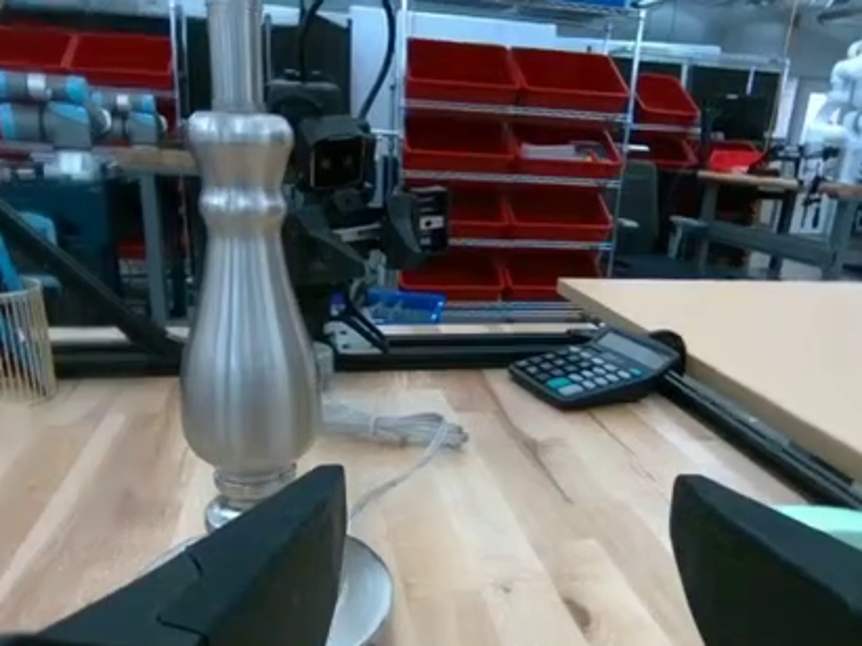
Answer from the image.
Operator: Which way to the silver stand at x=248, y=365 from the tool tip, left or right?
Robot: left
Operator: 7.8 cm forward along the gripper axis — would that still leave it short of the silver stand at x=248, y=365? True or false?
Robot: true
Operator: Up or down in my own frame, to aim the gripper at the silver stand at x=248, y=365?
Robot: down
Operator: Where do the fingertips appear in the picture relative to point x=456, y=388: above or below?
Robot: below
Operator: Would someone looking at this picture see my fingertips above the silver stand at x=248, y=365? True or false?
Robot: false
